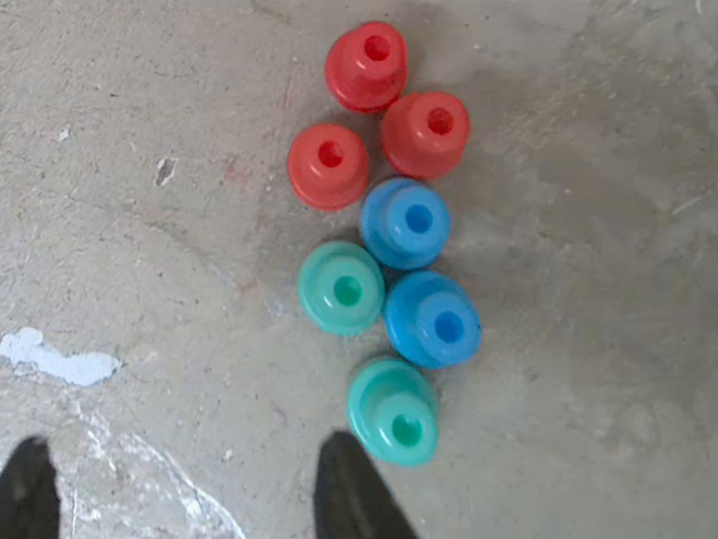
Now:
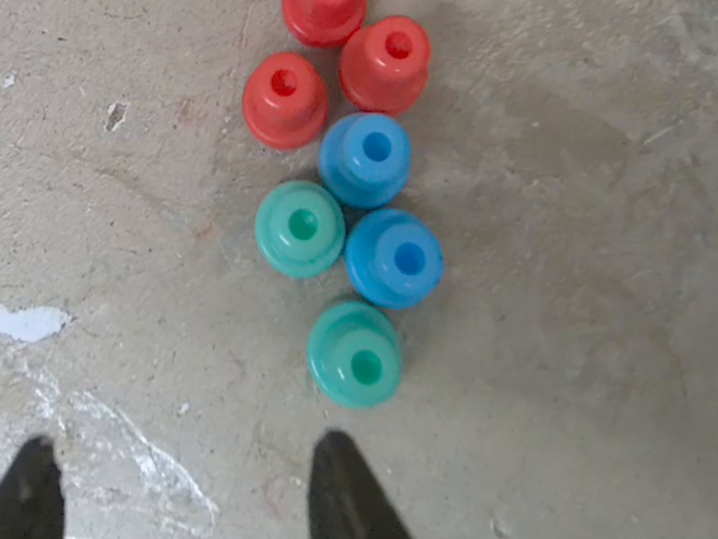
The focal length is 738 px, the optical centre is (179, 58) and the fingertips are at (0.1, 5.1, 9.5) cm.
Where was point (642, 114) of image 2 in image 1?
[670, 184]
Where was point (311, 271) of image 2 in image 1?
[352, 330]
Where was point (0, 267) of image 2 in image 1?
[55, 313]
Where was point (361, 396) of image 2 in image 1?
[401, 456]
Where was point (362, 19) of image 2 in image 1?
[402, 86]
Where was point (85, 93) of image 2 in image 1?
[136, 148]
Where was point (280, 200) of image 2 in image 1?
[325, 263]
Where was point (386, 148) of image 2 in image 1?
[428, 220]
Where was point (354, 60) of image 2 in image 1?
[395, 129]
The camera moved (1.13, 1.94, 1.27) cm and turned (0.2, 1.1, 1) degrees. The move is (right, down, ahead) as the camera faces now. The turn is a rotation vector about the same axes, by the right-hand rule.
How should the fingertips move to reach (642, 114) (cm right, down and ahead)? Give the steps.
Match in image 1: (670, 184)
Lens distortion: small, but non-square pixels can throw off triangulation
Depth ≈ 22.5 cm
Right of the camera = (x - centre x) · depth / focal length = (642 - 179) · 22.5 / 738 = 14.1 cm
Down from the camera = (y - centre y) · depth / focal length = (114 - 58) · 22.5 / 738 = 1.7 cm
Offset = (right, down, depth) - fingertips = (14.1, 1.7, 22.5) - (0.1, 5.1, 9.5) = (14.0, -3.4, 13.0) cm
Would the fingertips close on that exact spot? no
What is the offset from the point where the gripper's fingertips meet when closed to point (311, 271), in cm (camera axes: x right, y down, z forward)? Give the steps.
Match in image 1: (352, 330)
Lens distortion: small, but non-square pixels can throw off triangulation
Depth ≈ 20.2 cm
Right of the camera ≈ 3.6 cm
Down from the camera ≈ 5.4 cm
Offset = (right, down, depth) - fingertips = (3.6, 5.4, 20.2) - (0.1, 5.1, 9.5) = (3.5, 0.3, 10.7) cm
Would the fingertips close on that exact spot? no
